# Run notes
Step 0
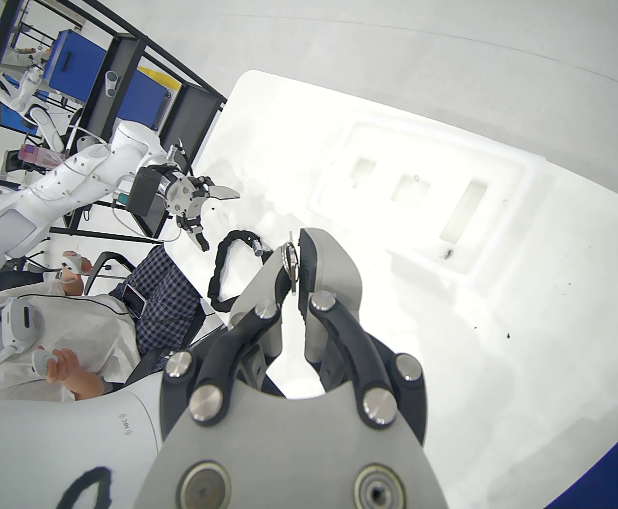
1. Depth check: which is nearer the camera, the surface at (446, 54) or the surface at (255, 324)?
the surface at (255, 324)
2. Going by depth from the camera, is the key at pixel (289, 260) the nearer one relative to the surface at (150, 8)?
yes
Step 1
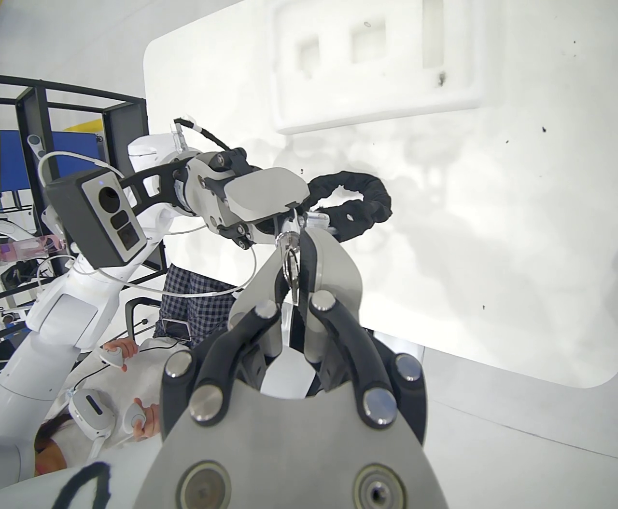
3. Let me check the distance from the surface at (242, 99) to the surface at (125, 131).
0.907 metres
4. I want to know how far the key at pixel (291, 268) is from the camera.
0.109 metres
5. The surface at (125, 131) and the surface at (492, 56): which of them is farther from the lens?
the surface at (125, 131)
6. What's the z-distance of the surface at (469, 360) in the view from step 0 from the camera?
0.334 metres
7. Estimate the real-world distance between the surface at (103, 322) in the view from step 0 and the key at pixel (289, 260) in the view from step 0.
0.981 metres
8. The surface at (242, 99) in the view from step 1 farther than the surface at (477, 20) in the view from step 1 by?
0.212 metres
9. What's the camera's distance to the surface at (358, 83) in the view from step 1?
0.325 metres
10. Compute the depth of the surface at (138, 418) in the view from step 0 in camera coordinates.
0.376 metres
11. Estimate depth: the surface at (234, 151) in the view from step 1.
0.188 metres
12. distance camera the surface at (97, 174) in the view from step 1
0.155 metres
